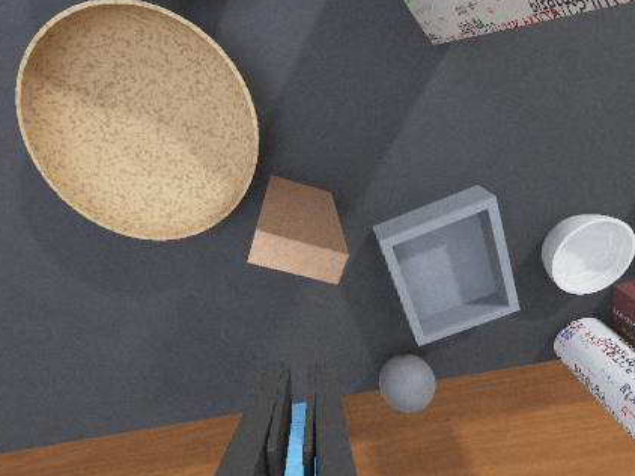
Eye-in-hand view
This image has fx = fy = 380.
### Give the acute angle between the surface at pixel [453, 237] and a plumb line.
90 degrees

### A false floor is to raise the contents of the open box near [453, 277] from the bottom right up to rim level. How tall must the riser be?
2.4 cm

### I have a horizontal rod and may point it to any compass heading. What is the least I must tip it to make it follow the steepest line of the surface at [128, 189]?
32 degrees

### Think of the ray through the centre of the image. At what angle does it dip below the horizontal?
67 degrees

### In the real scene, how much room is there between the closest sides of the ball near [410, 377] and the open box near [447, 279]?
2.0 cm

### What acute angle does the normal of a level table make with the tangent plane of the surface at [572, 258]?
90 degrees

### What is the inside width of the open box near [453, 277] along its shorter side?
7.6 cm

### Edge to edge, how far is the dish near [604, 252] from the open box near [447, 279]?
3.4 cm

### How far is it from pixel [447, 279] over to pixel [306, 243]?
18.7 cm

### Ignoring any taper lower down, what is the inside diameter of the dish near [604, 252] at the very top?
6.4 cm

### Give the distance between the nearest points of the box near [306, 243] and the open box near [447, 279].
4.2 cm

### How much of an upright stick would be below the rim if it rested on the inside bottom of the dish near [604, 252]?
2.1 cm

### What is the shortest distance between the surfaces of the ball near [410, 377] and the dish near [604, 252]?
13.1 cm

